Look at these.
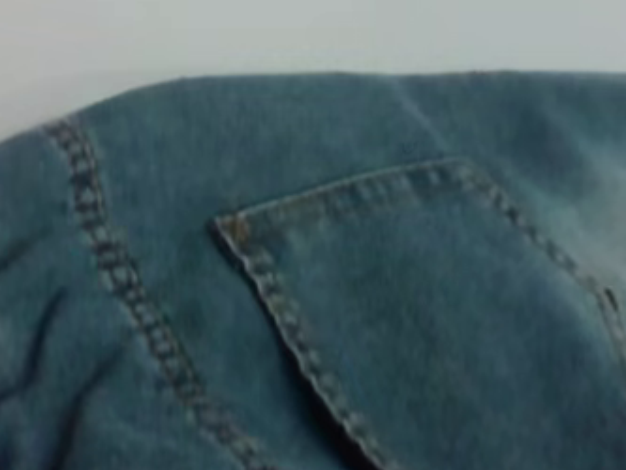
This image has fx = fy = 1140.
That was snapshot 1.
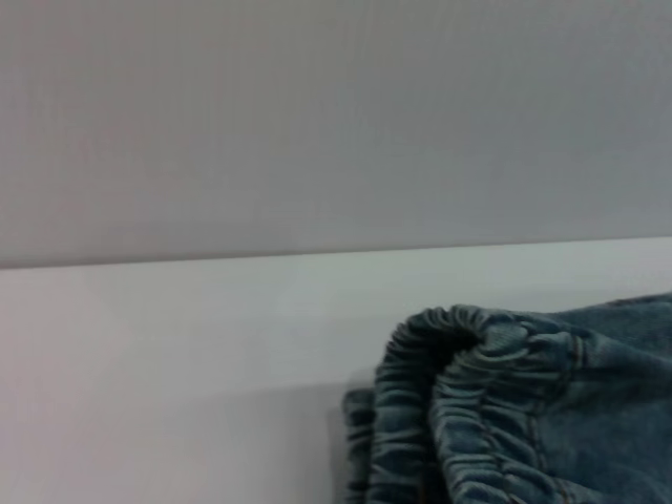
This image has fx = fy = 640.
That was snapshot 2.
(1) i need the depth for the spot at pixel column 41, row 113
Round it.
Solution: 27 cm.
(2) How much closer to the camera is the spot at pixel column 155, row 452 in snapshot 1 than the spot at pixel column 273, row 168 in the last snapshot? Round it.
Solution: 6 cm.
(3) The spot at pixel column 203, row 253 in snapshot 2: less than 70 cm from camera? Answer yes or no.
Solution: Yes.
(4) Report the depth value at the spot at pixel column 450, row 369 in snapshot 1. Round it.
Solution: 33 cm.
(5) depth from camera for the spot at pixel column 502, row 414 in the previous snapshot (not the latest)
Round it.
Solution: 33 cm.
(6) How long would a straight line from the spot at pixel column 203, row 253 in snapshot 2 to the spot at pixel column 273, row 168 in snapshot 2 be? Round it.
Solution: 6 cm.
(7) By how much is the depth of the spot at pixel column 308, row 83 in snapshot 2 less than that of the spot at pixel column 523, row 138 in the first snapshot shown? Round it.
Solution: 12 cm.
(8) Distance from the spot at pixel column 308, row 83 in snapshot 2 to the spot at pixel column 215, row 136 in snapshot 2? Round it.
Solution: 5 cm.
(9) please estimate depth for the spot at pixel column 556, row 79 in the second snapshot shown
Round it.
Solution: 31 cm.
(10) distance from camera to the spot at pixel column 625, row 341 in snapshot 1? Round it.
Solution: 38 cm.
